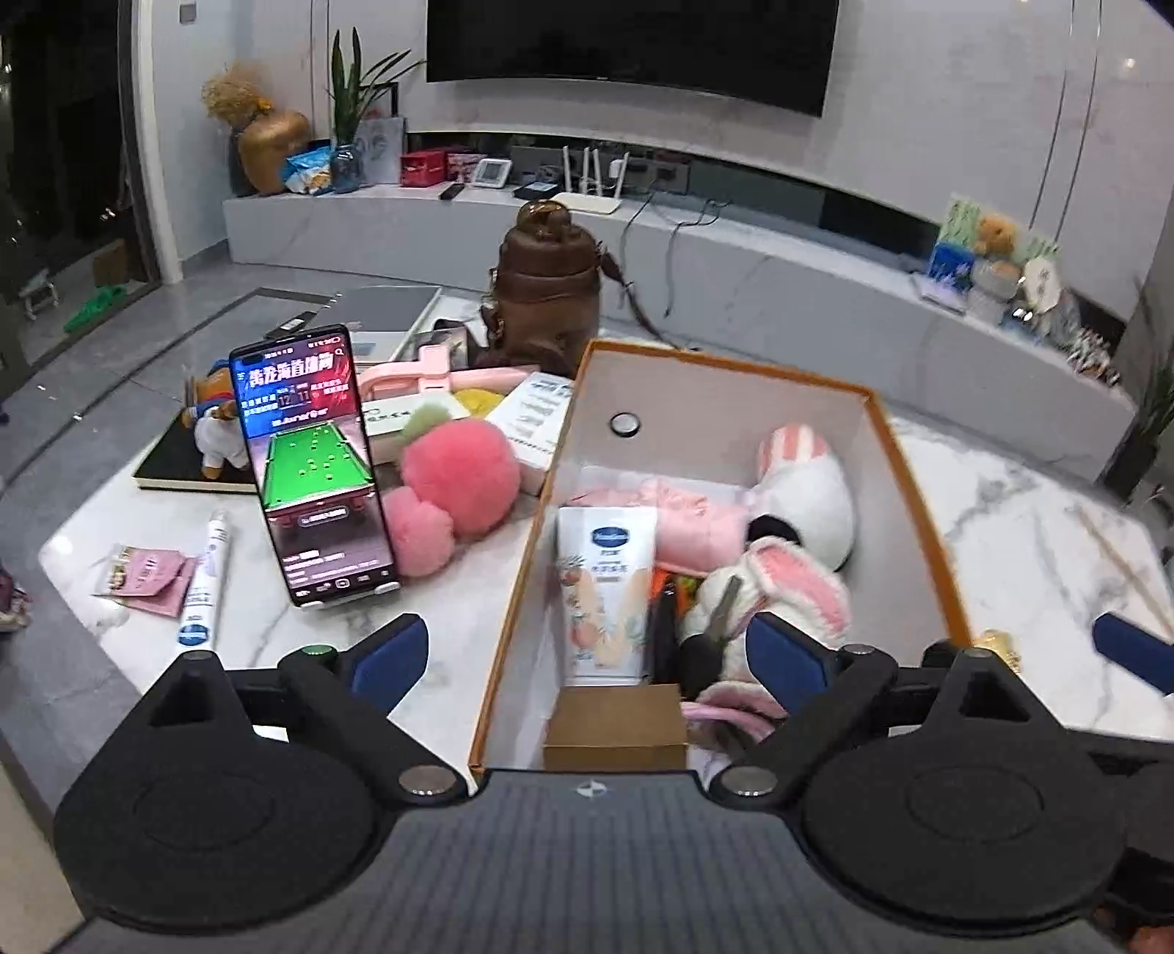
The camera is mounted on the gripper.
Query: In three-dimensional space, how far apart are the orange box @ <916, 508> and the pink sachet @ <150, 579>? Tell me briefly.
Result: Close to 52.4 cm.
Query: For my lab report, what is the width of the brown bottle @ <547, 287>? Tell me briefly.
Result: Around 10.3 cm across.
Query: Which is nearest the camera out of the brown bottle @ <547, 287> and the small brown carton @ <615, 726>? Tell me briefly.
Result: The small brown carton, by the look of it.
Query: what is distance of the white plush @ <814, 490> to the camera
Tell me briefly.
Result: Roughly 33.1 cm from the viewpoint.
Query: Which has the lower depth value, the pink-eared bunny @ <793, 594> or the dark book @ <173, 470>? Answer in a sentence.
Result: The closer one is the pink-eared bunny.
